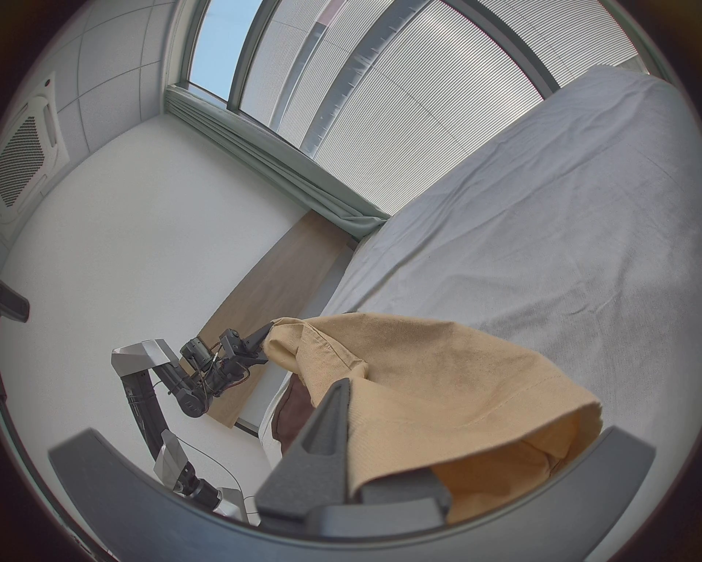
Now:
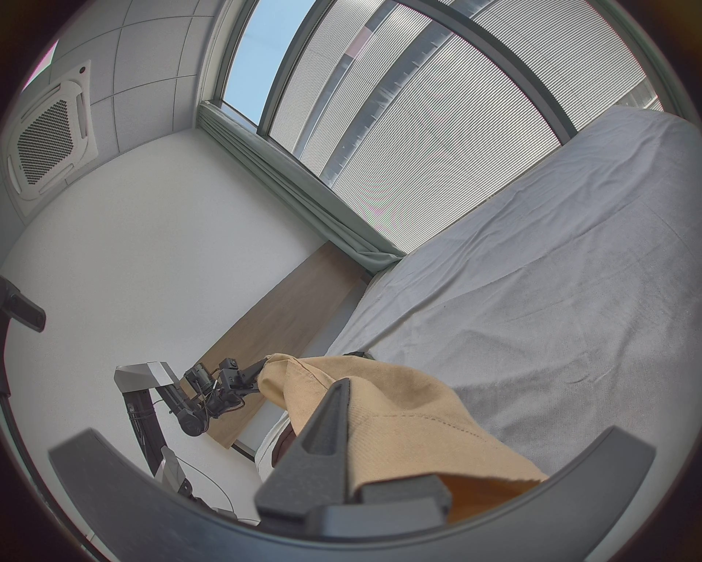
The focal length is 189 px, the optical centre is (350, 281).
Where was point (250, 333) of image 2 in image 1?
[239, 309]
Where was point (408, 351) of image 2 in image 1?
[395, 305]
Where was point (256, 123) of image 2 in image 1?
[225, 99]
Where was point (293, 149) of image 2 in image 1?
[269, 123]
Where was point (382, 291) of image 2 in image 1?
[368, 254]
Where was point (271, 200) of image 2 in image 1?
[247, 174]
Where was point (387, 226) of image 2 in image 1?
[369, 189]
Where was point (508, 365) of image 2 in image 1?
[498, 303]
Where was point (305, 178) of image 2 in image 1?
[283, 149]
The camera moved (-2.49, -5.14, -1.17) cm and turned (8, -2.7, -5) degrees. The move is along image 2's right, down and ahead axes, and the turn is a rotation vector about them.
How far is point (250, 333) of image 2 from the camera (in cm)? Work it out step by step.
Same point in image 1: (239, 309)
Lens distortion: too large to triangulate
Estimated depth ≈ 94.0 cm
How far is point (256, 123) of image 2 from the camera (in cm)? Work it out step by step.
Same point in image 1: (225, 99)
Lens distortion: too large to triangulate
Estimated depth ≈ 133.2 cm
